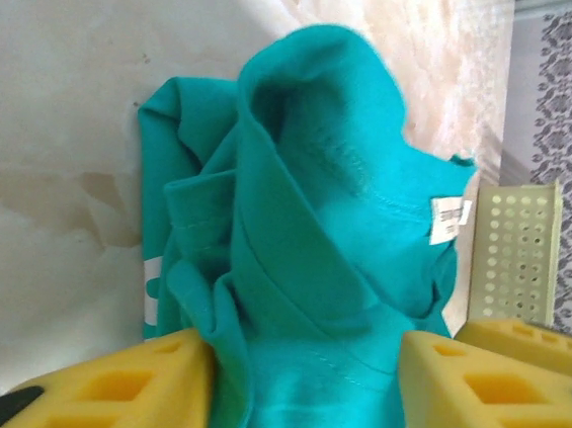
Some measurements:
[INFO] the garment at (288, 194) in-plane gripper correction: left by 0.004 m, up by 0.040 m
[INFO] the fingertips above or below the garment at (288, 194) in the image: below
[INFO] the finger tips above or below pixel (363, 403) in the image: above
